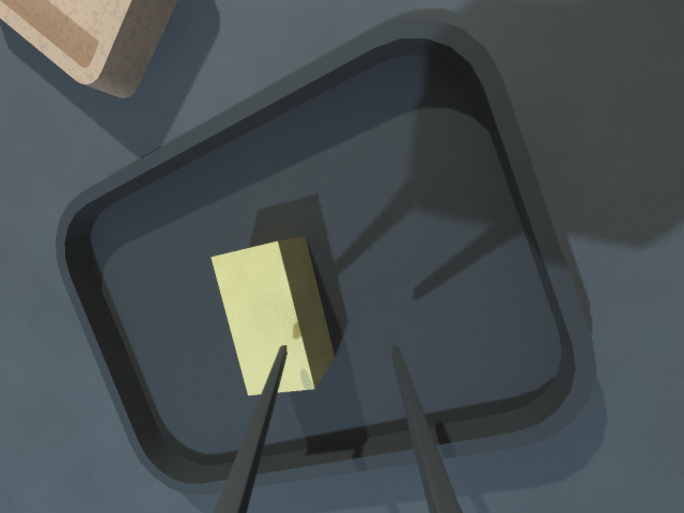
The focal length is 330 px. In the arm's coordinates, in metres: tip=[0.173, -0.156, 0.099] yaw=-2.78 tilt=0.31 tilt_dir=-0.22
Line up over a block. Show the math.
Block: at (275, 313)
Spot straight below the gripper: (356, 323)
Error right in the image ≈ -0.025 m
Error up in the image ≈ 0.012 m
Image right, in the arm's axes = (cos(yaw), sin(yaw)) = (cos(-2.78), sin(-2.78)) = (-0.935, -0.354)
Image up, in the arm's axes = (-sin(yaw), cos(yaw)) = (0.354, -0.935)
Move = error right × image right + error up × image up = -0.025 × (-0.935, -0.354) + 0.012 × (0.354, -0.935) = (0.028, -0.002) m
Target = tip + move = (0.173, -0.156) + (0.028, -0.002) = (0.201, -0.158) m
Length of the move = √(0.028² + (-0.002)²) = 0.028 m
Lined up already (within 0.02 m)? 0.028 ≥ 0.02, so no
